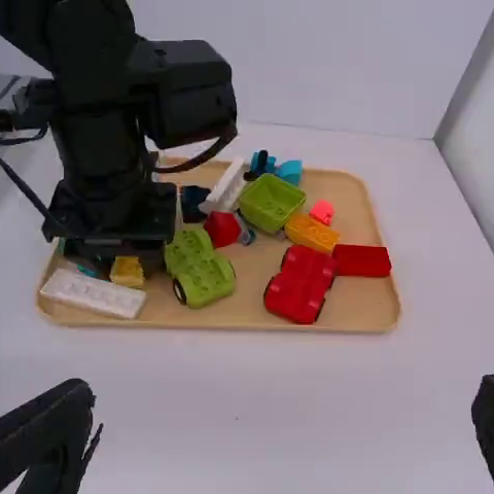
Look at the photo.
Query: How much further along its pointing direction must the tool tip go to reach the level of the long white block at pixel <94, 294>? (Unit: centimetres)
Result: 26.8 centimetres from the fingertips.
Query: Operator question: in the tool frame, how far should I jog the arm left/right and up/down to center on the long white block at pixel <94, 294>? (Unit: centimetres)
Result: Move the gripper 18.9 centimetres left and 13.9 centimetres down.
